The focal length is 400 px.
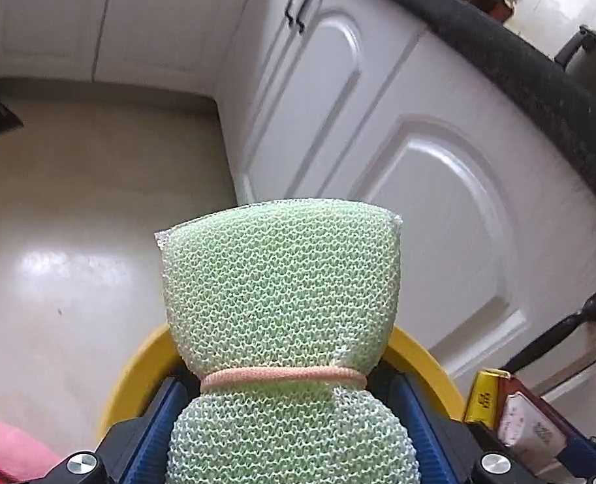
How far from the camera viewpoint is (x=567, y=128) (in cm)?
24.7

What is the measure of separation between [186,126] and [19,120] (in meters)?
0.570

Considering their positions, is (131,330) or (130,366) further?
(131,330)

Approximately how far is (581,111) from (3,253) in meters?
1.002

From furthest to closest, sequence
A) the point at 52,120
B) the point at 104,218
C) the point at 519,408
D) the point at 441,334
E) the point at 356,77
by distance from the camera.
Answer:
the point at 52,120
the point at 104,218
the point at 356,77
the point at 441,334
the point at 519,408

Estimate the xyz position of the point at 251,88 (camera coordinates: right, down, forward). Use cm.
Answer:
(-11.5, -39.6, 97.5)

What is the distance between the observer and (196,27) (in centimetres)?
109.5

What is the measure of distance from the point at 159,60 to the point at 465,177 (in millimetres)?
1123

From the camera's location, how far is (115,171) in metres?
1.032

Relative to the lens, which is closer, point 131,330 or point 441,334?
point 441,334

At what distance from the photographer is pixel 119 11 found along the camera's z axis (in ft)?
3.200

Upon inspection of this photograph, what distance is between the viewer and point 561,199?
267 millimetres

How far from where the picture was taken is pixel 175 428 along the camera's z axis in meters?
0.093

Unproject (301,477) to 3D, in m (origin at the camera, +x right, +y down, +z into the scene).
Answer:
(0.001, 0.055, 0.082)

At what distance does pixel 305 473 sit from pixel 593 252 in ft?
0.890

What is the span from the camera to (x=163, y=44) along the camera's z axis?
110.8 cm

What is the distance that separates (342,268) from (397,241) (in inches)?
0.99

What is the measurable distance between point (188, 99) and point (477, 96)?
1.139 metres

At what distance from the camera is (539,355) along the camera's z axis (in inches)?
9.89

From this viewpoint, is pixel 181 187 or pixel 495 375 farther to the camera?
pixel 181 187

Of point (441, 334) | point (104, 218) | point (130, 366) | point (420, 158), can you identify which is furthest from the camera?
point (104, 218)

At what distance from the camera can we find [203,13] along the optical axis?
1.066m

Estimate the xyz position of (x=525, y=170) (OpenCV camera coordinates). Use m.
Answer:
(0.193, -0.066, 0.301)
